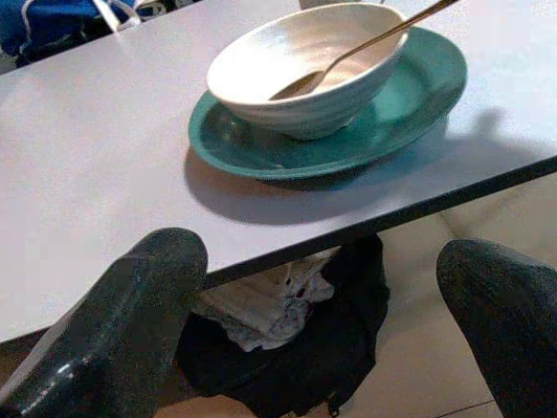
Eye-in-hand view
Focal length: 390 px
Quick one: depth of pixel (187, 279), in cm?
Depth: 9.2 cm.
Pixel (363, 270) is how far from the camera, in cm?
It's about 84.7 cm away.
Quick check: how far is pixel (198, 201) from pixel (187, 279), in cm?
The distance is about 20.4 cm.
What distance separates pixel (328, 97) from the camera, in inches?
9.4 in or so.
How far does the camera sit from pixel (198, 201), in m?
I'd estimate 0.291 m.
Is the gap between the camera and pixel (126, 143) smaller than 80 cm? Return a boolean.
True
